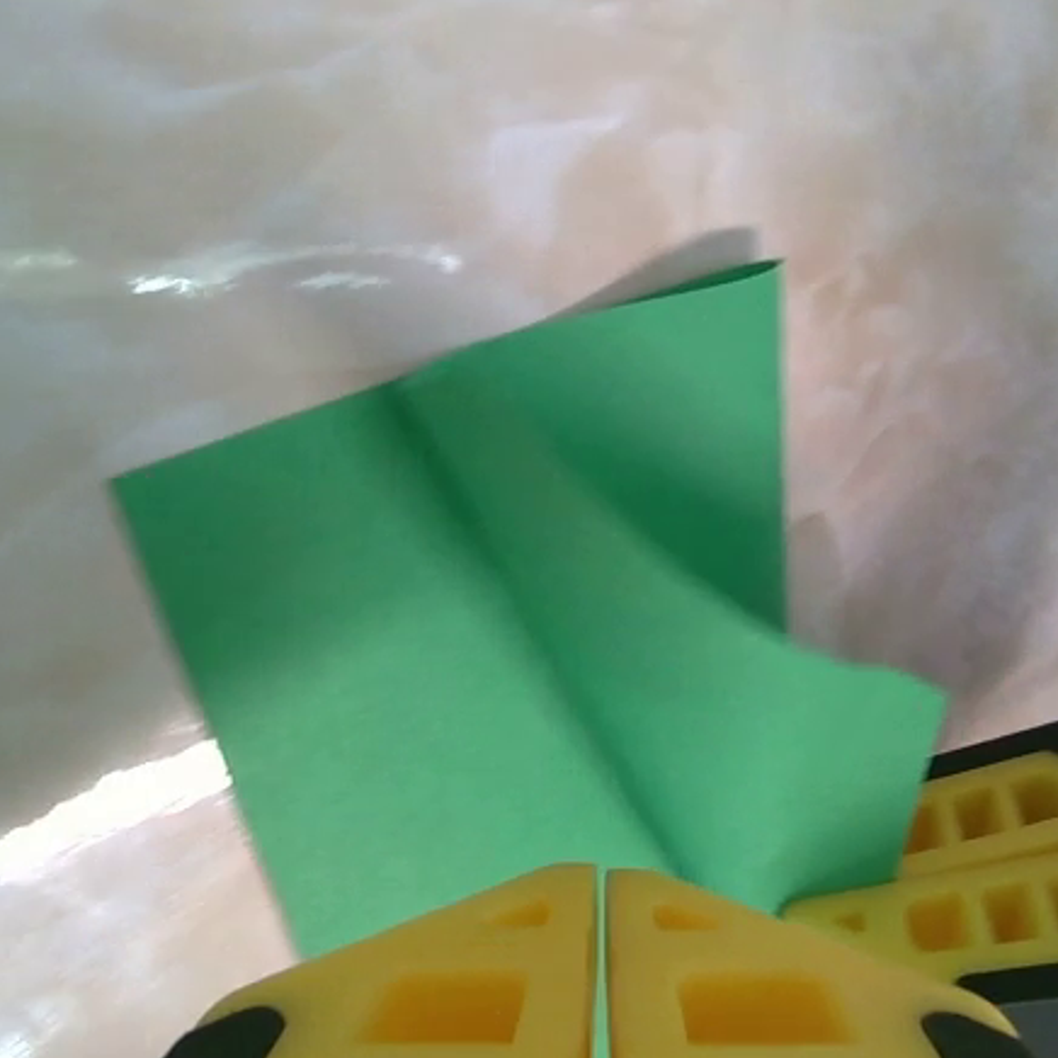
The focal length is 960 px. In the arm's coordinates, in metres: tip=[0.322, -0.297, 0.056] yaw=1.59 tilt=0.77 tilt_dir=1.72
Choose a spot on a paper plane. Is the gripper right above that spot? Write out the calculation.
Paper plane: at (515, 629)
Where the gripper would land: (383, 750)
Gap right in the picture ≈ 0.021 m
Gap up in the picture ≈ 0.010 m
Picture right, in the arm's axes = (cos(yaw), sin(yaw)) = (cos(1.59), sin(1.59)) = (-0.019, 1.000)
Picture up, in the arm's axes = (-sin(yaw), cos(yaw)) = (-1.000, -0.019)
Move = gap right × picture right + gap up × picture up = 0.021 × (-0.019, 1.000) + 0.010 × (-1.000, -0.019) = (-0.010, 0.021) m
Target = tip + move = (0.322, -0.297) + (-0.010, 0.021) = (0.312, -0.276) m
Distance to move = √((-0.010)² + 0.021²) = 0.023 m
Lined up (within 0.02 m)? 0.023 ≥ 0.02, so no
